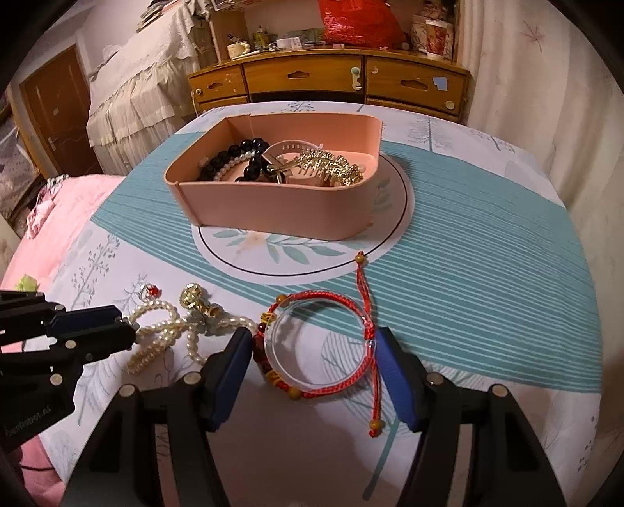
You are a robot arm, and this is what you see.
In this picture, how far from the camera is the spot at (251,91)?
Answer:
78.4 centimeters
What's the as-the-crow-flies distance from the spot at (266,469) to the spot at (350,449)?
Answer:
4.6 centimeters
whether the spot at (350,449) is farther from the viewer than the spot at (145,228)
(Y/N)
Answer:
N
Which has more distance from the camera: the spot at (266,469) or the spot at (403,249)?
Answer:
the spot at (403,249)
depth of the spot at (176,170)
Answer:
18.0 centimeters
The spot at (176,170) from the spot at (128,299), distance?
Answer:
12.4 centimeters
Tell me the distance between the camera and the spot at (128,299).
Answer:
15.9 centimeters
